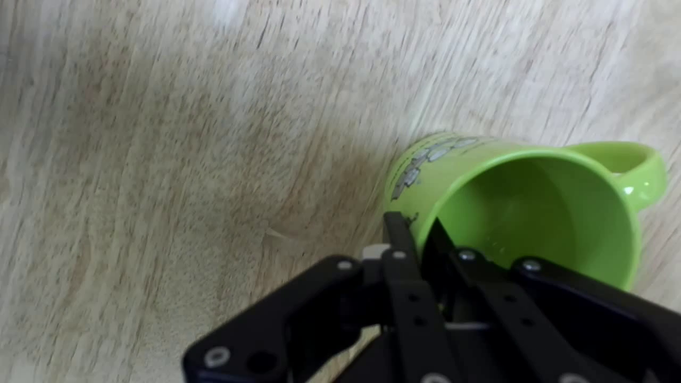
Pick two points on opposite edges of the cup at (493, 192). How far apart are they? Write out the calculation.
Real size ≈ 11.4 cm
Opposite edges: (388, 174), (637, 217)
Apparent size = √((637 - 388)² + (217 - 174)²) = 253 px
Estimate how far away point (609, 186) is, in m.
0.148
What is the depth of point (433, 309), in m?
0.094
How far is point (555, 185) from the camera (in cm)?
18.5
